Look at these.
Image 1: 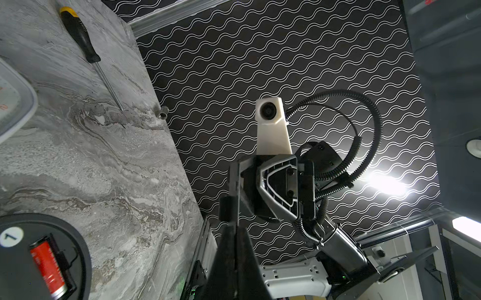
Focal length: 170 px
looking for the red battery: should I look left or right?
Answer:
left
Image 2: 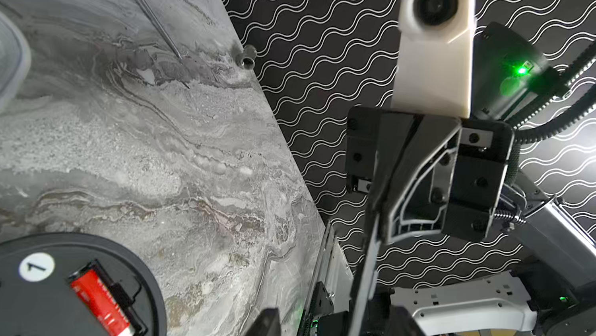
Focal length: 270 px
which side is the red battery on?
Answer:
left
